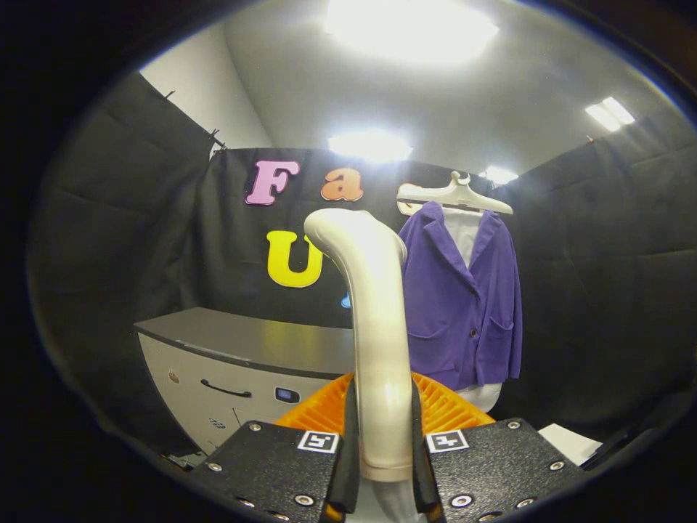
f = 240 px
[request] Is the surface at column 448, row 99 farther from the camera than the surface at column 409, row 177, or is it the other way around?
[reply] surface at column 448, row 99
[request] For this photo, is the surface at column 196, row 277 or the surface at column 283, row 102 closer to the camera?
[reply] surface at column 196, row 277
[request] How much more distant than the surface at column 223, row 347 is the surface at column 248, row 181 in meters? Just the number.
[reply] 0.7
